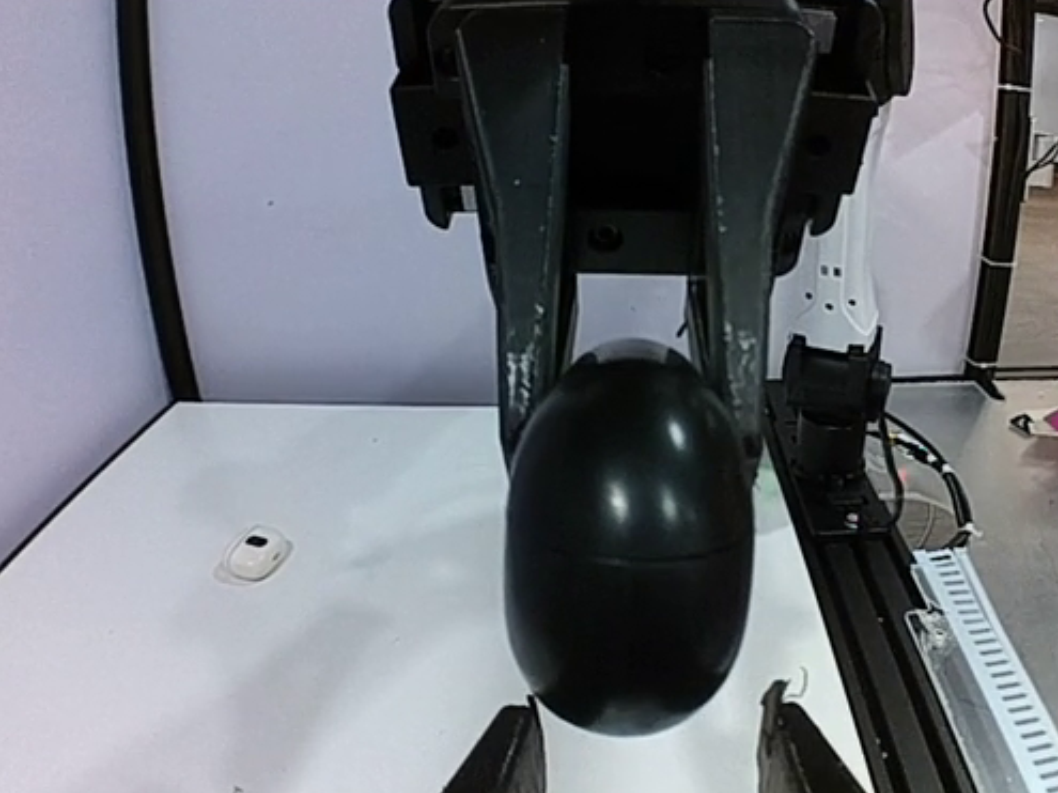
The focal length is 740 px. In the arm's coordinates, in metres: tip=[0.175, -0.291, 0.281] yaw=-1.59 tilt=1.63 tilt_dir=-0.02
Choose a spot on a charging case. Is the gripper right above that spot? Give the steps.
Charging case: pixel (625, 537)
Spot straight below the gripper: (644, 736)
Offset right in the picture ~ 0.001 m
Offset up in the picture ~ -0.013 m (measured parallel to the ground, though from here the point appears above the landing spot)
Picture right, in the arm's axes = (cos(yaw), sin(yaw)) = (cos(-1.59), sin(-1.59)) = (-0.019, -1.000)
Picture up, in the arm's axes = (-sin(yaw), cos(yaw)) = (1.000, -0.019)
Move = offset right * picture right + offset up * picture up = 0.001 * (-0.019, -1.000) + (-0.013) * (1.000, -0.019) = (-0.013, -0.001) m
New position = tip + move = (0.175, -0.291) + (-0.013, -0.001) = (0.162, -0.292) m
Length of the move = sqrt((-0.013)**2 + (-0.001)**2) = 0.013 m
Lined up (within 0.02 m)? 0.013 < 0.02, so yes
